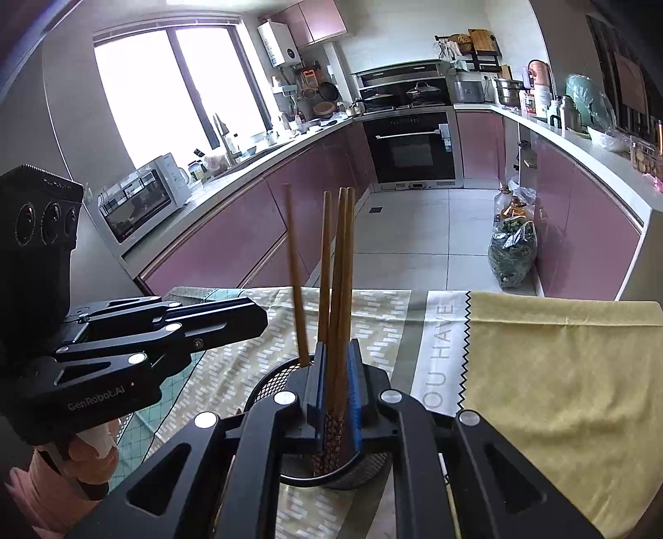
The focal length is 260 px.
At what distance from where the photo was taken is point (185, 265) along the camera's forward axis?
76.6cm

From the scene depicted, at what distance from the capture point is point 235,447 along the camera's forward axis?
0.213 ft

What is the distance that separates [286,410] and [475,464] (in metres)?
0.059

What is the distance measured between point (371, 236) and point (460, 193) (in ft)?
3.235

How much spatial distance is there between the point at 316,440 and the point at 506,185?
5.784ft

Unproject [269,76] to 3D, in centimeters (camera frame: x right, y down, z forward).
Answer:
(-58.3, -191.6, 167.1)

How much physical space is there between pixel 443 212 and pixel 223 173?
5.283 ft

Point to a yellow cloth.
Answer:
(559, 373)

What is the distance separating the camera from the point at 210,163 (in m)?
1.312

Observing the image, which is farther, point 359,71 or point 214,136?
point 359,71

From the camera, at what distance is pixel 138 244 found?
0.761m

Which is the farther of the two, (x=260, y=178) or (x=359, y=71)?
(x=359, y=71)

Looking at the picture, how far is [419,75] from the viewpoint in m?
1.696

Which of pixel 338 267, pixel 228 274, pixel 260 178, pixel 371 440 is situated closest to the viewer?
pixel 371 440

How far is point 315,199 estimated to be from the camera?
152.6cm

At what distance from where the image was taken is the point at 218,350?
34.1 cm

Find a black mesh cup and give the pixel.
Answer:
(271, 383)

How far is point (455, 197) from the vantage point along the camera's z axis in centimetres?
193.1

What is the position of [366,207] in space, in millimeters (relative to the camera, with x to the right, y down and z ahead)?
(296, -723, 2211)
